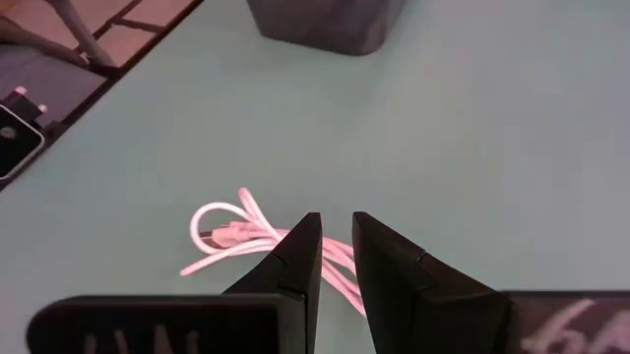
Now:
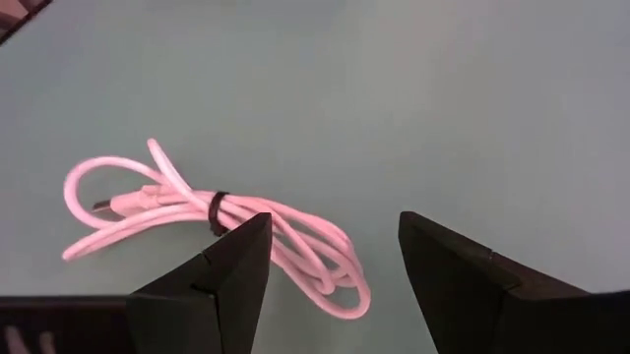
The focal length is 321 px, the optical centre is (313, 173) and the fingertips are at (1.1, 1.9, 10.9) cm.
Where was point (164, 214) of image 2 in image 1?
[254, 246]
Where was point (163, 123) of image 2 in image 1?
[247, 174]
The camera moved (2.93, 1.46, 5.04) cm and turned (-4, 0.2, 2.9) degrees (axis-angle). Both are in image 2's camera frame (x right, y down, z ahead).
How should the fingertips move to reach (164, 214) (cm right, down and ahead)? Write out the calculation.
Same point in image 1: (254, 246)
Lens distortion: small
With the camera's turn undone = (254, 246) rotated by (4, -0.2, -2.9) degrees = (257, 226)
Disparity in x = 257 - 164 = 93 px
Pixels from centre = 257 - 313 = -56 px
Depth = (focal length * move right - pixels from centre * move ahead) / disparity = (321 * 2.93 - (-56) * 5.04) / 93 = (940.53 - (-282.24)) / 93 = 1222.77 / 93 = 13.1 cm
Right of the camera = (x - centre x) * depth / focal length = (164 - 313) * 13.1 / 321 = -6.1 cm
Down from the camera = (y - centre y) * depth / focal length = (214 - 173) * 13.1 / 321 = 1.7 cm
Offset = (right, down, depth) - fingertips = (-6.1, 1.7, 13.1) - (1.1, 1.9, 10.9) = (-7.2, -0.2, 2.2) cm
Would closing now pinch that exact spot? no
